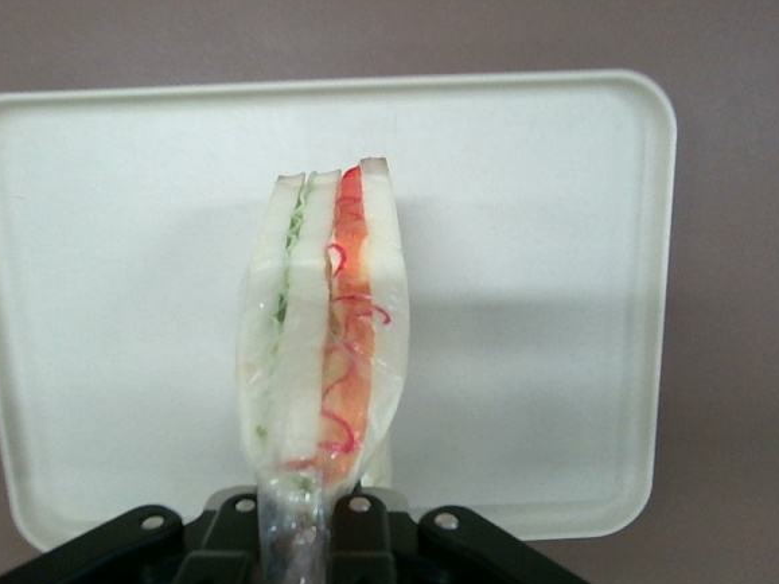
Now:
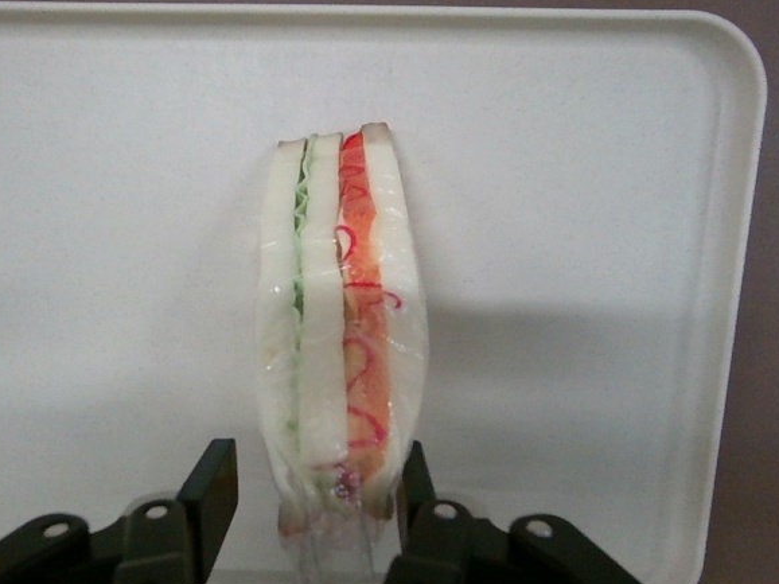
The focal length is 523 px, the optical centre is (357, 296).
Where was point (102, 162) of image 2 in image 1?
[179, 203]
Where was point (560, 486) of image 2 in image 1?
[541, 432]
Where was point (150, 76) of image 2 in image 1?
[213, 136]
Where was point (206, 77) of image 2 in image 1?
[256, 135]
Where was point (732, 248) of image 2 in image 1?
[660, 243]
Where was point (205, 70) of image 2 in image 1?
[255, 130]
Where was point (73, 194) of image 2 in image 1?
[157, 229]
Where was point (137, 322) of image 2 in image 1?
[210, 324]
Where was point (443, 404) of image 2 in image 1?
[448, 374]
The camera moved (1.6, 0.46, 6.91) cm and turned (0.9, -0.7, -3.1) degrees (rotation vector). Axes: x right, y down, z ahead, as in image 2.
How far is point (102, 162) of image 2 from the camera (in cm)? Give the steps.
Match in image 1: (179, 203)
Lens distortion: small
Corrected for the turn = (179, 203) rotated by (-0.9, 0.7, 3.1) degrees = (192, 203)
Shift in x = 192 - 102 = 90 px
Pixels from centre = 192 - 357 = -165 px
Depth = (focal length × move right - pixels from centre × move ahead) / shift = (523 × 1.6 - (-165) × 6.91) / 90 = (836.8 - (-1140.15)) / 90 = 1976.95 / 90 = 22.0 cm
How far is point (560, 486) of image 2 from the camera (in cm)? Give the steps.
Match in image 1: (541, 432)
Lens distortion: small
Corrected for the turn = (541, 432) rotated by (-0.9, 0.7, 3.1) degrees = (541, 451)
Shift in y = 451 - 486 = -35 px
Pixels from centre = 451 - 296 = 155 px
Depth = (focal length × move down - pixels from centre × move ahead) / shift = (523 × 0.46 - 155 × 6.91) / (-35) = (240.58 - 1071.05) / (-35) = -830.47 / (-35) = 23.7 cm
